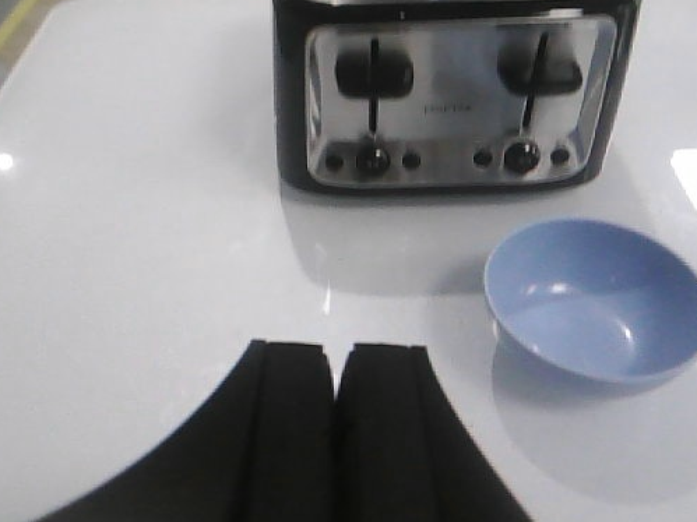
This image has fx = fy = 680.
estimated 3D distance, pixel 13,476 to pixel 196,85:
42.7 cm
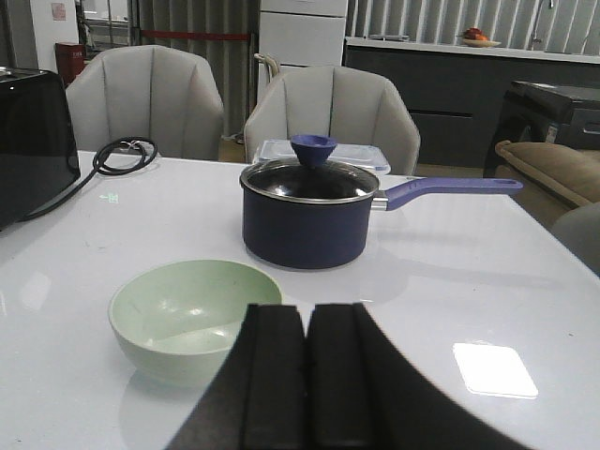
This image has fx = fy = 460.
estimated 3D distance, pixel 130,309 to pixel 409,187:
35.4 cm
